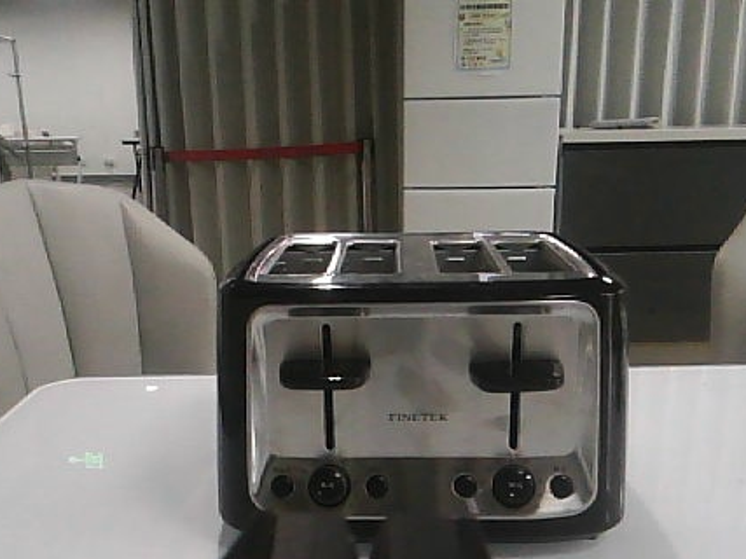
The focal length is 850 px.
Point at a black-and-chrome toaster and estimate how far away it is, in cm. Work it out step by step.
Position in the image: (437, 374)
Edge pixels: (219, 385), (624, 385)
Apparent span = 624 - 219 = 405 px
Real span ≈ 24.8 cm
Distance from the camera = focal length · real span / apparent span = 850 · 24.8 / 405 = 52.0 cm
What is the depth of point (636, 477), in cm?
66.1
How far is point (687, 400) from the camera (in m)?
0.830
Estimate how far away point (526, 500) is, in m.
0.527
